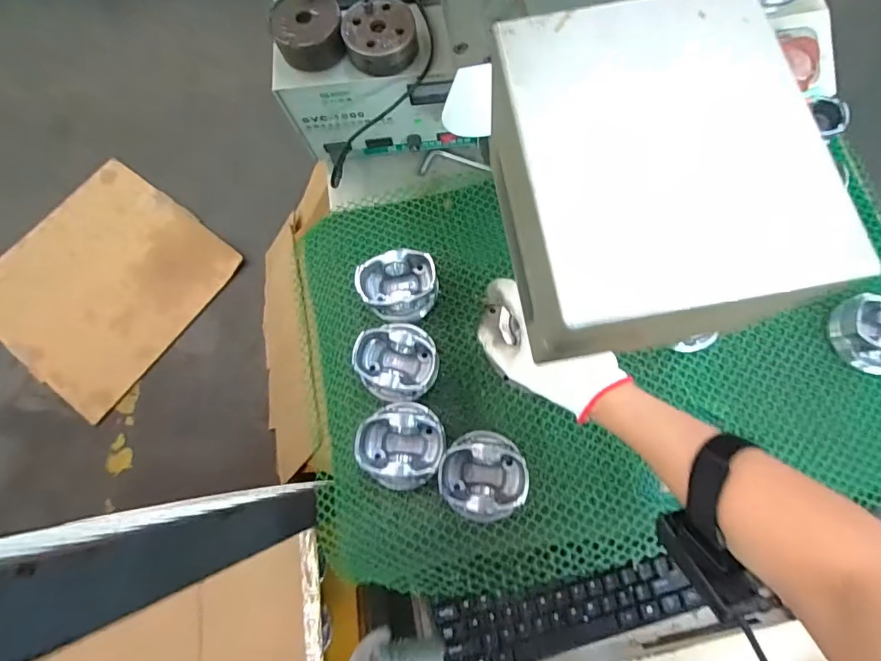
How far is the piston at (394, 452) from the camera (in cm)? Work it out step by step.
Edge pixels: (353, 446), (445, 446)
True size: about 9.1 cm
Apparent size = 445 - 353 = 92 px
Focal length: about 500 px
Depth = focal length * true size / apparent size = 500 * 9.1 / 92 = 49.5 cm
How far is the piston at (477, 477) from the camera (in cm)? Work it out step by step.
Edge pixels: (437, 478), (529, 478)
True size: about 8.9 cm
Apparent size = 529 - 437 = 92 px
Depth = focal length * true size / apparent size = 500 * 8.9 / 92 = 48.4 cm
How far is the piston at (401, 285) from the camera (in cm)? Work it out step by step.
Edge pixels: (354, 285), (438, 285)
True size: about 9.3 cm
Apparent size = 438 - 354 = 84 px
Depth = focal length * true size / apparent size = 500 * 9.3 / 84 = 55.4 cm
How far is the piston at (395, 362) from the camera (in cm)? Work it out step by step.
Edge pixels: (351, 362), (438, 362)
True size: about 9.1 cm
Apparent size = 438 - 351 = 87 px
Depth = focal length * true size / apparent size = 500 * 9.1 / 87 = 52.3 cm
